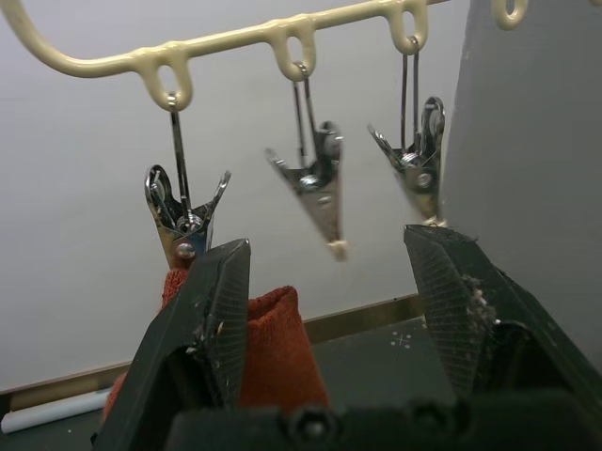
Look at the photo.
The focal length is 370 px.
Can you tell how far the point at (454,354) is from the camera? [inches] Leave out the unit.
3.0
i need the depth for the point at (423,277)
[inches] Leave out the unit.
3.8
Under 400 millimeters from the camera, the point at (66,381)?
no
